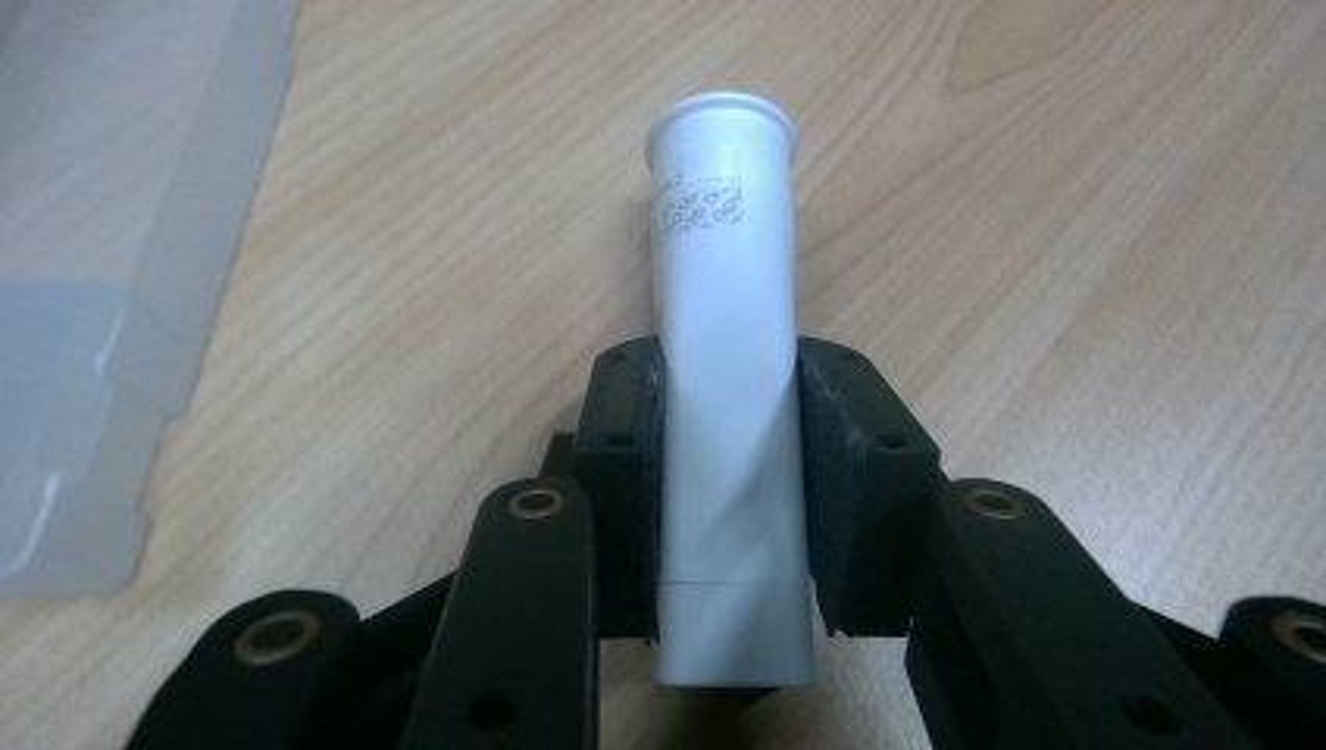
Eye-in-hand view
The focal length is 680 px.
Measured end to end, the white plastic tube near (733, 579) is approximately 8 centimetres.
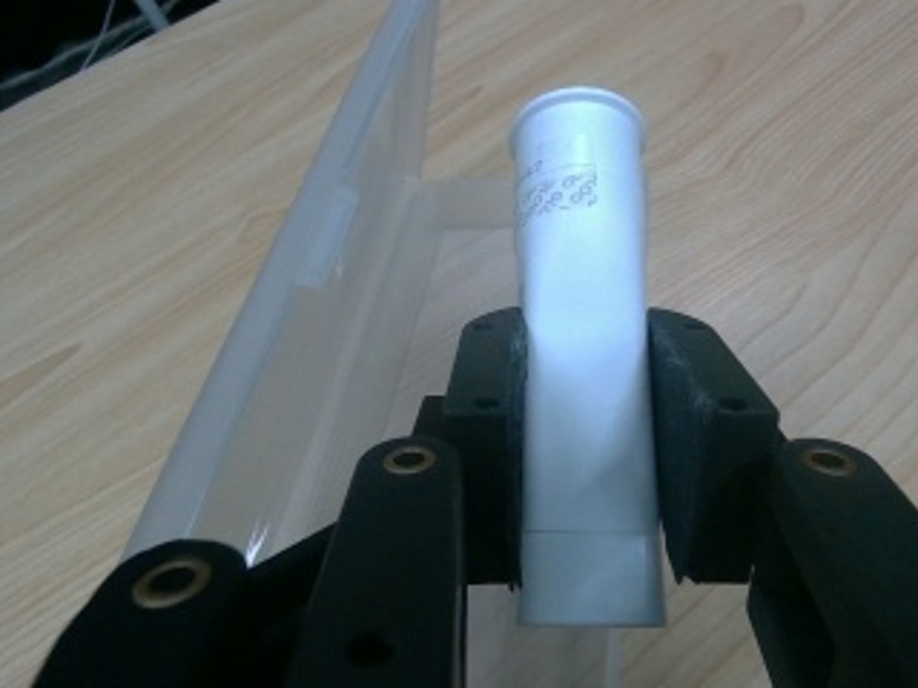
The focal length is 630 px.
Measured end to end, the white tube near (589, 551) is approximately 8 centimetres.
